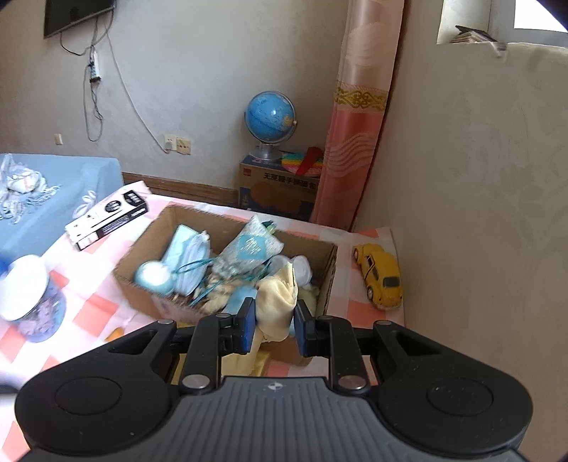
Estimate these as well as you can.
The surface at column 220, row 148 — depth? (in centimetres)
124.5cm or so.

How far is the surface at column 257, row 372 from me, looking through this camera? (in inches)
Its depth is about 7.9in.

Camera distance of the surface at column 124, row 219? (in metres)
Depth: 0.407m.

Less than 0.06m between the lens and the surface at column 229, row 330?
no

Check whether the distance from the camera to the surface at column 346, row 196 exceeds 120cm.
no

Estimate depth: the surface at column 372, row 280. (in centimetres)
The camera is 33.9cm from the surface at column 372, row 280.

